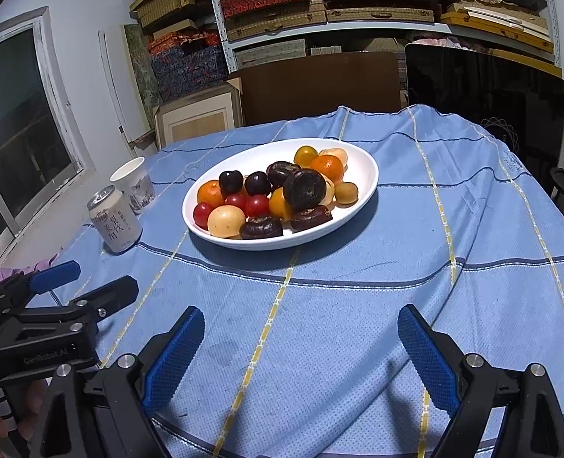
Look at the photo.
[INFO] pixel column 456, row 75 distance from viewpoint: 31.4 inches
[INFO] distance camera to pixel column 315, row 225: 9.5 inches
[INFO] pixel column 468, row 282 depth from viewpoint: 7.1 inches
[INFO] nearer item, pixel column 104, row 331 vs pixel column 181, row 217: Pixel column 104, row 331
